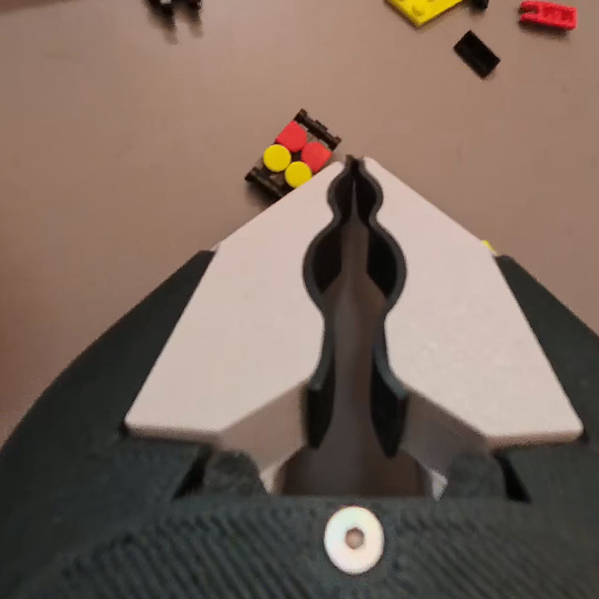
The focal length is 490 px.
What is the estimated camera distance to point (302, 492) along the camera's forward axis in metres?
0.16

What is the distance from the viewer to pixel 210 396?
0.07 metres

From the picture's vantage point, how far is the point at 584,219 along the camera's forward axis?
167mm

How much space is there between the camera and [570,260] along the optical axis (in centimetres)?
16.6

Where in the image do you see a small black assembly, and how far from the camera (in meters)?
(292, 155), 0.146 meters

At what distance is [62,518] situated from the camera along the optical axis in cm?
6.5

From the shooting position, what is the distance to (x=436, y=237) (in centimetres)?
9.6
